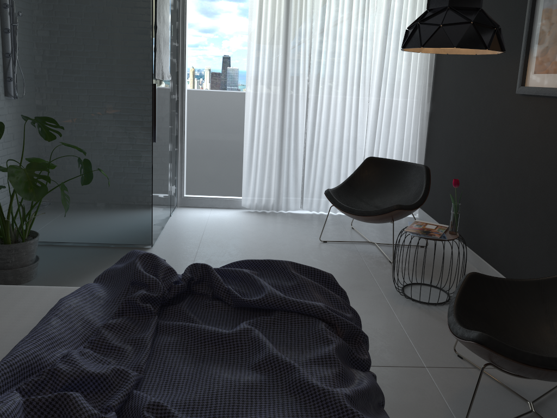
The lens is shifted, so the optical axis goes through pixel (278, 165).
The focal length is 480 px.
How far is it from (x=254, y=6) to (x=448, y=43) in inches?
94.3

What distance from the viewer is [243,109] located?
4.85 m

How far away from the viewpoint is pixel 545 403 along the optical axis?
2.14m

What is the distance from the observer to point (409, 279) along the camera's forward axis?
3362mm

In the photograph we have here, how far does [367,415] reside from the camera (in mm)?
1285

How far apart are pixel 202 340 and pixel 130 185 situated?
93.6 inches

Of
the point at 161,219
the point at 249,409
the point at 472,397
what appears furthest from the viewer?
the point at 161,219

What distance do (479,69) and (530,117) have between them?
0.85 meters

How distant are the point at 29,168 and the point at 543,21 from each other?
124 inches

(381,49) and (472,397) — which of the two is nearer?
(472,397)

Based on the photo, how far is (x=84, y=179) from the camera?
3344 mm

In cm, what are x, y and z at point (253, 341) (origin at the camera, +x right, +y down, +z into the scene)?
(-8, 54, 147)

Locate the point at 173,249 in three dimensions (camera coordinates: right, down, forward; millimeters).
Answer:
(-823, 652, 3758)

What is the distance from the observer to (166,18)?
12.9ft

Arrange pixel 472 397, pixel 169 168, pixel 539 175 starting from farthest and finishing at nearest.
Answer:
pixel 169 168 → pixel 539 175 → pixel 472 397

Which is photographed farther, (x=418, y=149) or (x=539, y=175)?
(x=418, y=149)

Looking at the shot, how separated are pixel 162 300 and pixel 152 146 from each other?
2.07m

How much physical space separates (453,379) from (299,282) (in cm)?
107

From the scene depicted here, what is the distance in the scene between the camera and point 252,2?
4.54 m

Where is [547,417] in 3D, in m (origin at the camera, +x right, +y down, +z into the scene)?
(1.15, 1.07, 2.05)

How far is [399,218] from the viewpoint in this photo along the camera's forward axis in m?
3.76

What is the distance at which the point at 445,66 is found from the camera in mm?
4469

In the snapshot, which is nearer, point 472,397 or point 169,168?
point 472,397
